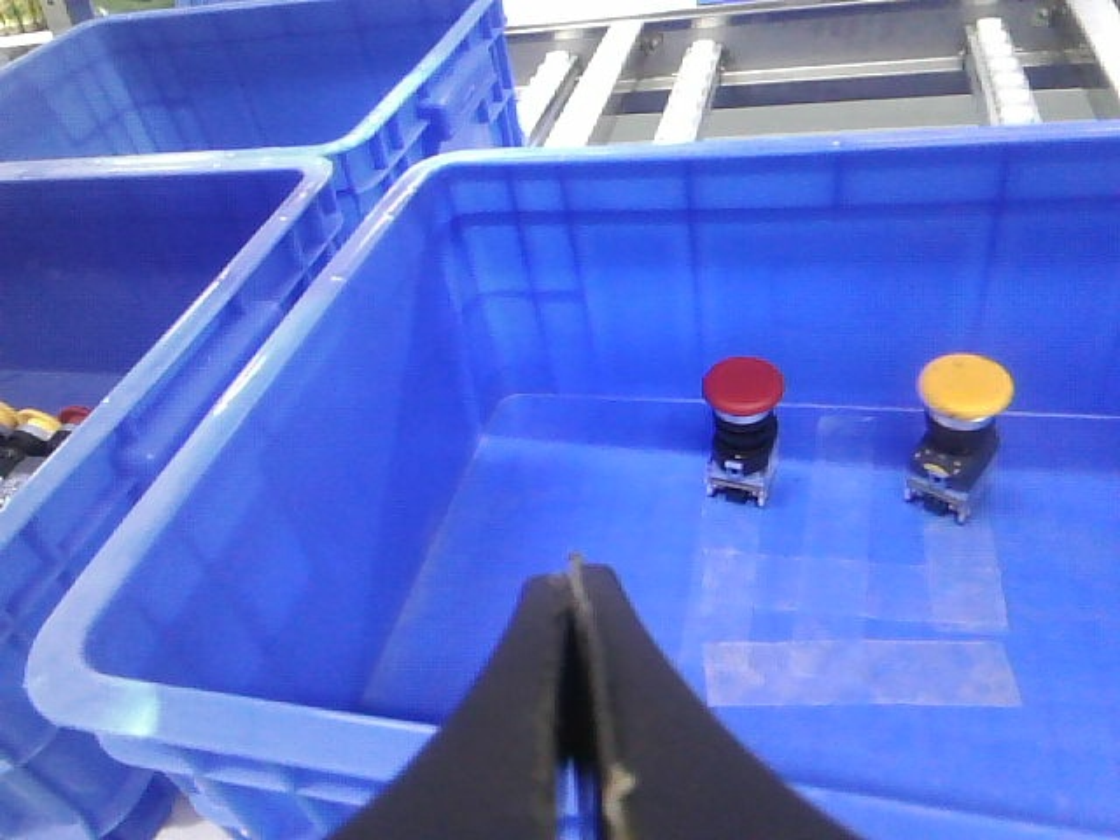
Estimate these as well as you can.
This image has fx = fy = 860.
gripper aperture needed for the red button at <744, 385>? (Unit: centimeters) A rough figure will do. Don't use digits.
four centimetres
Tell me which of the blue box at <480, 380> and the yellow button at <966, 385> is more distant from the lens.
the blue box
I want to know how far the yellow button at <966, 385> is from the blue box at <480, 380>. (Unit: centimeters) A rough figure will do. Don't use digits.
twenty-six centimetres
